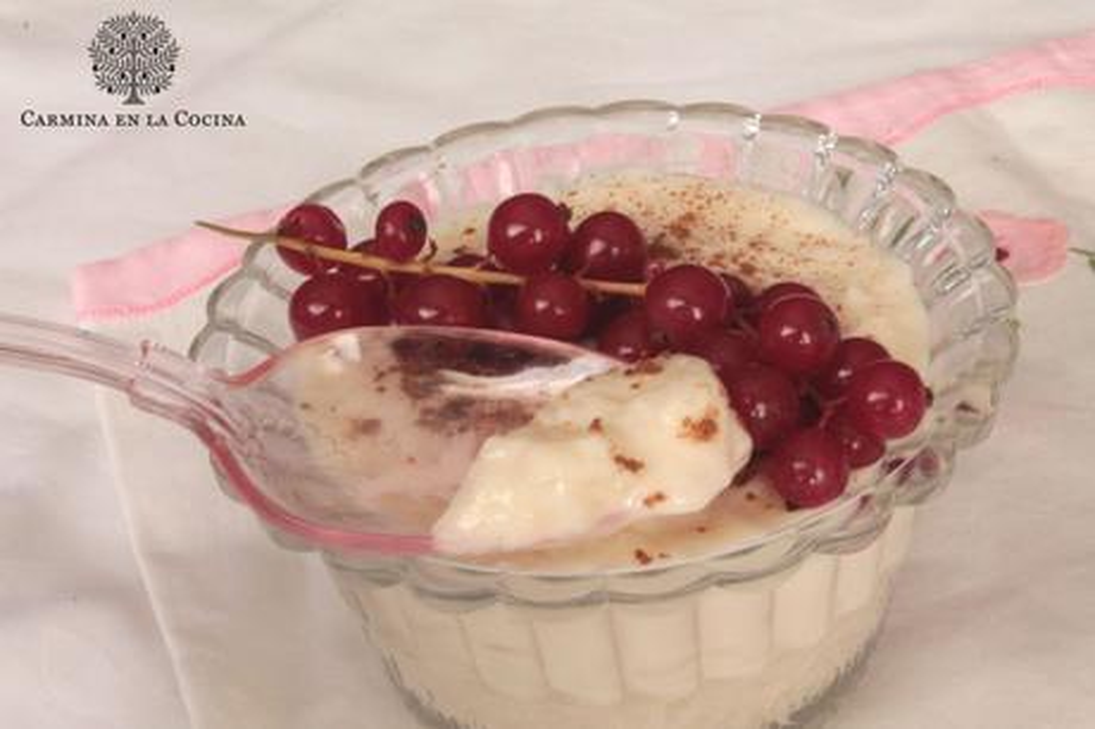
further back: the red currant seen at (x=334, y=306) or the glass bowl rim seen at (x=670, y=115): glass bowl rim
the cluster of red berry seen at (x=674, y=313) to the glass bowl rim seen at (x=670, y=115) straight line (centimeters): 7
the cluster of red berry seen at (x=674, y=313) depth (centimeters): 27
